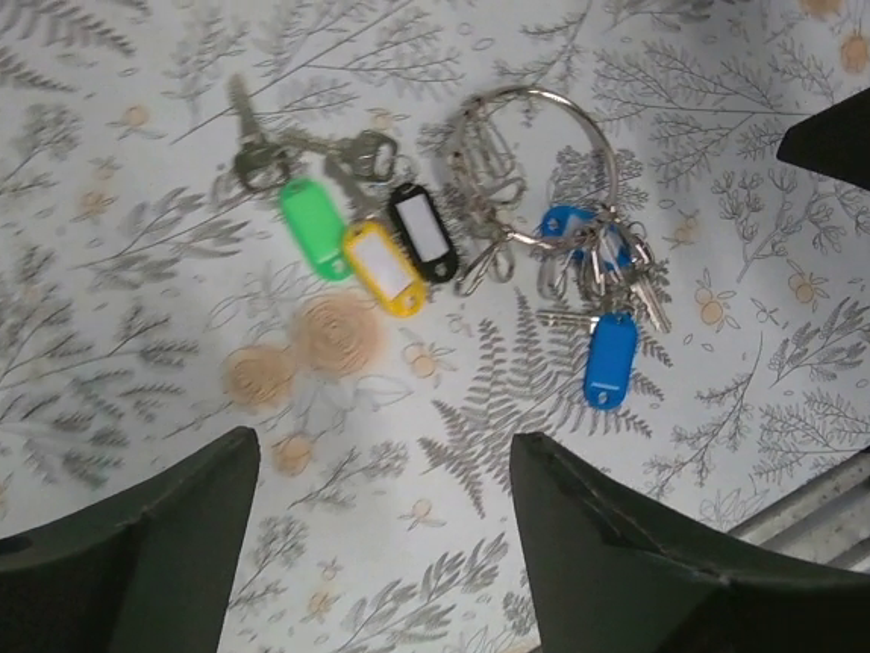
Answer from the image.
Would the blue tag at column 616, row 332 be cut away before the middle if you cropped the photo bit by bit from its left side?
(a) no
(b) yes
(a)
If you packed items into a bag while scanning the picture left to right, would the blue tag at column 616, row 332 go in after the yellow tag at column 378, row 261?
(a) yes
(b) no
(a)
